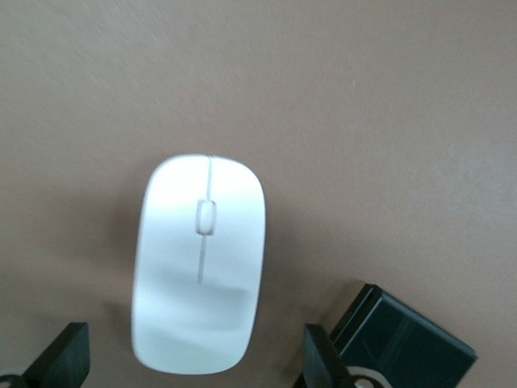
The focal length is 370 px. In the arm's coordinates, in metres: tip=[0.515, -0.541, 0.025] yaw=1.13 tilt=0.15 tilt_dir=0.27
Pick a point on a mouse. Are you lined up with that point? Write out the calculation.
Mouse: pixel (201, 263)
Spot straight below the gripper: (195, 313)
Gap right in the image ≈ 0.003 m
Gap up in the image ≈ 0.026 m
Image right, in the arm's axes = (cos(yaw), sin(yaw)) = (cos(1.13), sin(1.13)) = (0.427, 0.904)
Image up, in the arm's axes = (-sin(yaw), cos(yaw)) = (-0.904, 0.427)
Move = gap right × image right + gap up × image up = 0.003 × (0.427, 0.904) + 0.026 × (-0.904, 0.427) = (-0.022, 0.014) m
Goal = tip + move = (0.515, -0.541) + (-0.022, 0.014) = (0.493, -0.527) m
Distance to move = √((-0.022)² + 0.014²) = 0.026 m
Lined up (within 0.02 m)? 0.026 ≥ 0.02, so no
